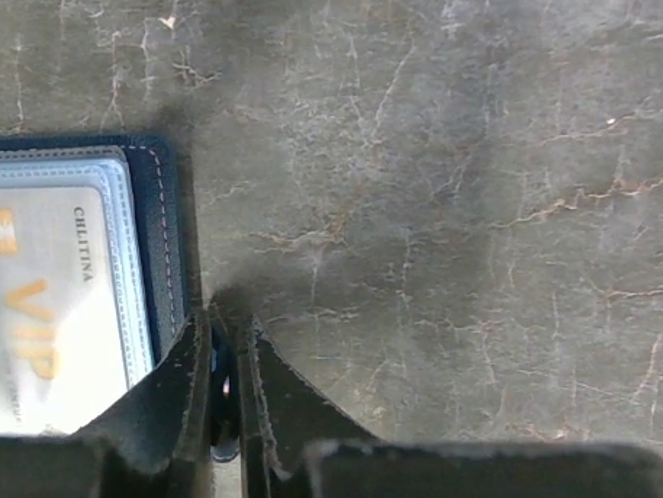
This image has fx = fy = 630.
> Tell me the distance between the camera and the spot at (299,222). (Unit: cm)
14.3
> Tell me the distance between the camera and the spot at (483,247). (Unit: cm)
14.1
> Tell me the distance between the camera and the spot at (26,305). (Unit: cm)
14.7
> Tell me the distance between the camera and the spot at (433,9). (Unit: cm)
12.8
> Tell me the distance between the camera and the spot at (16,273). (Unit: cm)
14.4
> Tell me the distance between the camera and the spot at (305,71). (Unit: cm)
13.3
